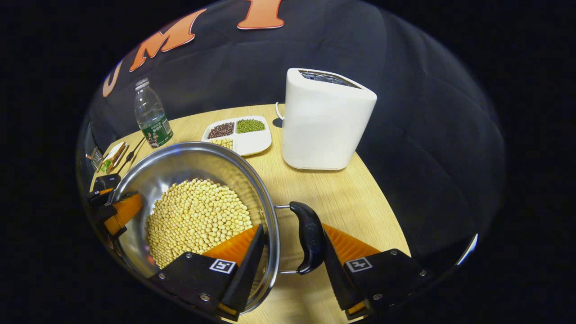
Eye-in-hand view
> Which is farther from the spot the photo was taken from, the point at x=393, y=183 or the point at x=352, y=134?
the point at x=393, y=183
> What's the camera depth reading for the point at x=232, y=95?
approx. 17.8 inches
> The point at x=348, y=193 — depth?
approx. 8.1 inches
